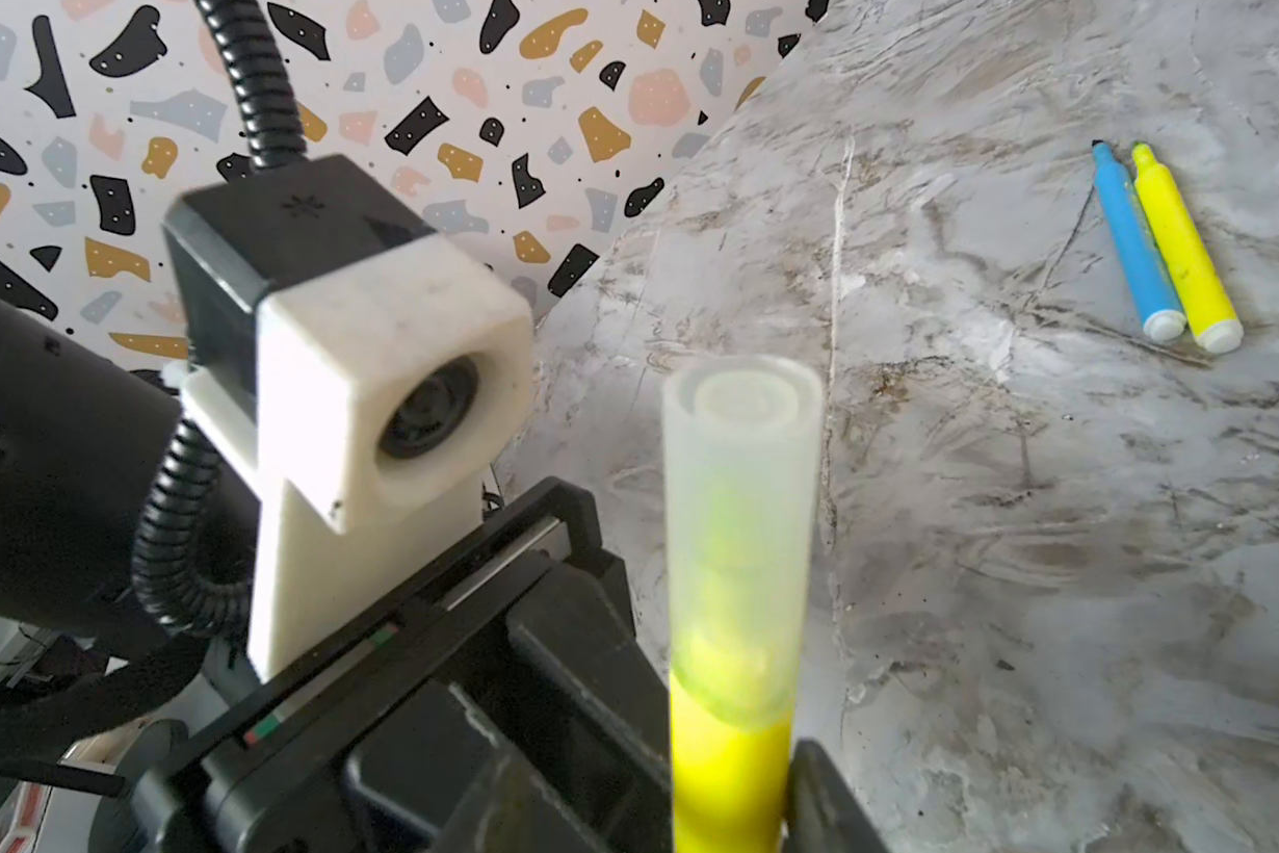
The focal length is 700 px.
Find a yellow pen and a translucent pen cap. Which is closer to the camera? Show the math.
Yellow pen: pixel (1215, 322), depth ≈ 28.3 cm
Translucent pen cap: pixel (715, 509), depth ≈ 6.9 cm
Depths: 6.9 < 28.3
Answer: translucent pen cap
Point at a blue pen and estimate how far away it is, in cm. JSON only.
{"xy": [1139, 253], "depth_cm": 31.7}
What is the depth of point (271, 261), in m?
0.093
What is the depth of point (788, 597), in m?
0.073
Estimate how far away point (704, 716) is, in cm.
7.9
